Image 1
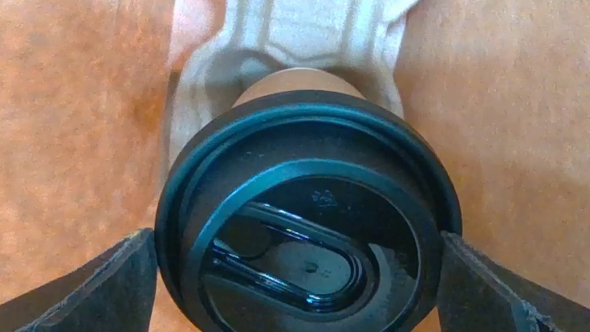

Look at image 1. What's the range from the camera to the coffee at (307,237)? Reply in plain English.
In camera coordinates, the coffee at (307,237) has a depth of 13.4 cm.
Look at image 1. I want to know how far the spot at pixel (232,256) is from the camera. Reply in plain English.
From the lens, the spot at pixel (232,256) is about 13.5 cm away.
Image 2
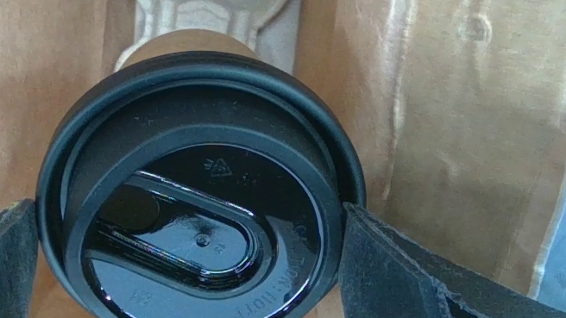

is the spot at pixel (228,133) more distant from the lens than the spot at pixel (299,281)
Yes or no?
no
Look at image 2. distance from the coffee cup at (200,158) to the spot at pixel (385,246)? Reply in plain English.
The estimated distance from the spot at pixel (385,246) to the coffee cup at (200,158) is 4.4 cm.
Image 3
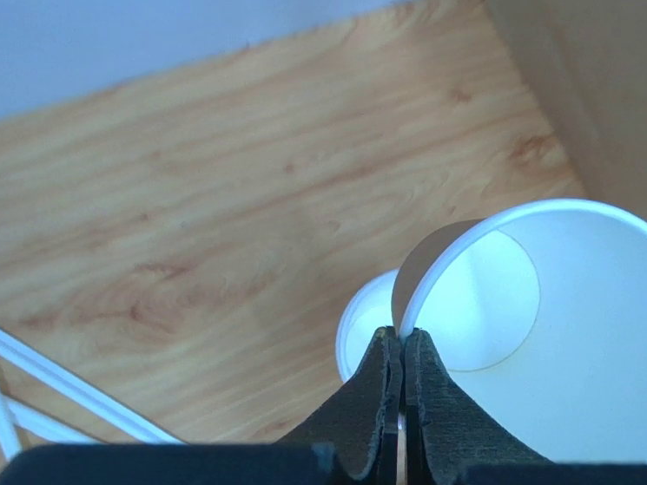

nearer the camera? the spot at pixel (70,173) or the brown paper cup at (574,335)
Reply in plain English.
Between the brown paper cup at (574,335) and the spot at pixel (70,173), the nearer to the camera turns out to be the brown paper cup at (574,335).
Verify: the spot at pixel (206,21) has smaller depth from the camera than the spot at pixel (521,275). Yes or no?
no
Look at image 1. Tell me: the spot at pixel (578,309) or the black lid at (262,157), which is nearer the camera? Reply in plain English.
When the spot at pixel (578,309) and the black lid at (262,157) are compared by distance to the camera, the closer is the spot at pixel (578,309).
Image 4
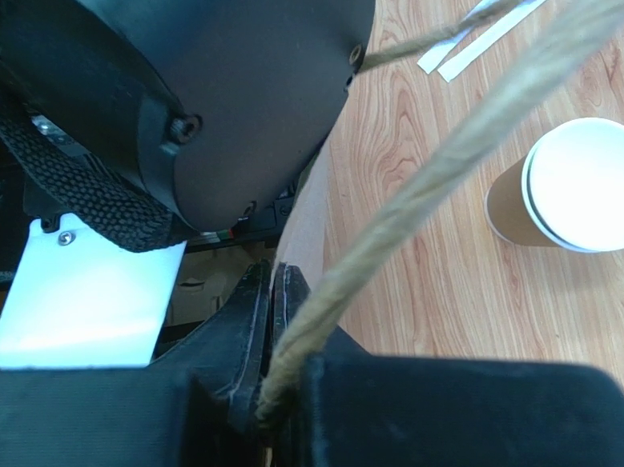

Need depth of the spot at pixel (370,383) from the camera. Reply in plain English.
The camera is separated from the spot at pixel (370,383) by 3.4 cm.
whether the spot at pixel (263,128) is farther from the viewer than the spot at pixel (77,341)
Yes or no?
no
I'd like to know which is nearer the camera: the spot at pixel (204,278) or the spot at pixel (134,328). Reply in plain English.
Looking at the spot at pixel (204,278) and the spot at pixel (134,328), what sits nearer the lens is the spot at pixel (134,328).
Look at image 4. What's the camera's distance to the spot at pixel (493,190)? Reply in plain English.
The distance between the lens and the spot at pixel (493,190) is 42.9 cm.
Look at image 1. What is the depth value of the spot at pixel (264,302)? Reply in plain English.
The depth of the spot at pixel (264,302) is 13.9 cm.
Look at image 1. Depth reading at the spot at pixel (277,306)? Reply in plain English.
From where the picture was taken, the spot at pixel (277,306) is about 13.9 cm away.
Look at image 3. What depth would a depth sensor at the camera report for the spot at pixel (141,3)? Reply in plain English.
The camera is separated from the spot at pixel (141,3) by 35.0 cm.
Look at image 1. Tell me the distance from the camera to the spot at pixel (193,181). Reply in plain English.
The photo places the spot at pixel (193,181) at a depth of 13.6 cm.
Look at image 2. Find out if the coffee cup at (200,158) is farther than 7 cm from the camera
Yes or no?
yes
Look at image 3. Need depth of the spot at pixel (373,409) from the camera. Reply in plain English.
The distance between the camera and the spot at pixel (373,409) comes out to 9.1 cm.
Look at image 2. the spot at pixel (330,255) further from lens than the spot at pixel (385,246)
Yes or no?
yes
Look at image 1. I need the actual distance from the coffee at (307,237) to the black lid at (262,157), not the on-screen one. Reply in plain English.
From the coffee at (307,237) to the black lid at (262,157) it is 2.5 cm.
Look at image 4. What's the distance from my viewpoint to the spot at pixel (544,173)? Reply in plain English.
The estimated depth of the spot at pixel (544,173) from the camera is 34.8 cm.
